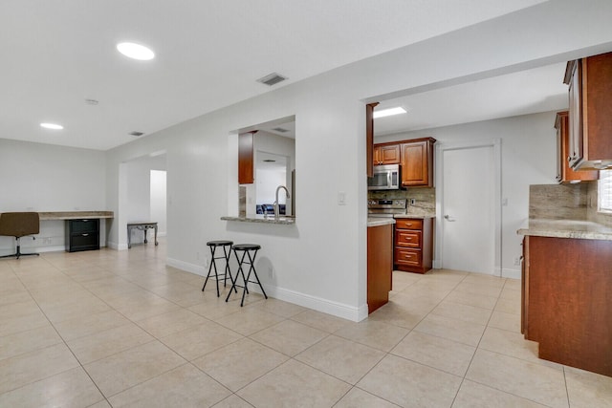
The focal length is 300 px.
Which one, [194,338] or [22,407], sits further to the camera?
[194,338]

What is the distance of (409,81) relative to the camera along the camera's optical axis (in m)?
2.43

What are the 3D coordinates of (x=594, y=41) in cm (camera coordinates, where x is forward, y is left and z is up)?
(175, -167, 94)

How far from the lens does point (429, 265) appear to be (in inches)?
195

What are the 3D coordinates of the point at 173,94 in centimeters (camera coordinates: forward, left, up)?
(355, 155, 129)

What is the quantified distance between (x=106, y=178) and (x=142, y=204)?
1002 mm

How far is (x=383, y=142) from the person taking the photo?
5348 millimetres

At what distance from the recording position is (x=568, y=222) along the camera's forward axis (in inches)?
116

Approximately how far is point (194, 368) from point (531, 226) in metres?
2.66

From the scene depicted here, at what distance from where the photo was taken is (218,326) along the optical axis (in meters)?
2.65

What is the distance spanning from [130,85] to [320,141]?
2190 millimetres

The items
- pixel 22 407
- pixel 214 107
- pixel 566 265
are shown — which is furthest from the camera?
pixel 214 107

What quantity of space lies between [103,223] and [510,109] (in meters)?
8.58

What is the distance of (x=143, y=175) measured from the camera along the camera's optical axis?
797cm

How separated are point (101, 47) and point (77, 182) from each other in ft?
19.3

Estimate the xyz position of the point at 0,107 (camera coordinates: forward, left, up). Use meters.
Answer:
(3.99, 4.02, 1.27)

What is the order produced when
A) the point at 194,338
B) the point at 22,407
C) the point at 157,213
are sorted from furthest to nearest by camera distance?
the point at 157,213
the point at 194,338
the point at 22,407

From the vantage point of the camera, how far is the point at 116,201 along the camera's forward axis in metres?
7.06

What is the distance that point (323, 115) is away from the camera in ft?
9.76

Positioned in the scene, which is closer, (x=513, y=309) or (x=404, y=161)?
(x=513, y=309)

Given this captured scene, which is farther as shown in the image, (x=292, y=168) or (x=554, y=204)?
(x=292, y=168)

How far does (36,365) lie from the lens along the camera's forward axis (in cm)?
201

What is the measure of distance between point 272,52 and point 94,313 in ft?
9.73
